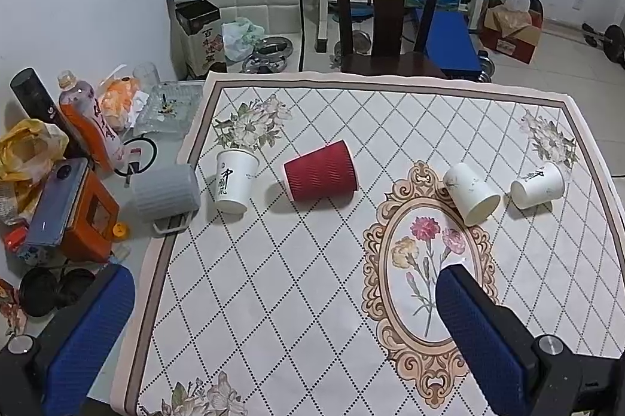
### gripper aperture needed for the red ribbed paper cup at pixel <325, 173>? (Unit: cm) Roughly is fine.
I'd estimate 10 centimeters.

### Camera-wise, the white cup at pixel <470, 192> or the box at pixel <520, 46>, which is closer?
The white cup, it seems.

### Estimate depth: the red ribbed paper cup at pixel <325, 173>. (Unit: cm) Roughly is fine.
55 centimeters or so.

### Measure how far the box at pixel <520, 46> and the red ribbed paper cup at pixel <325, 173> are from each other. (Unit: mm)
About 2081 millimeters.

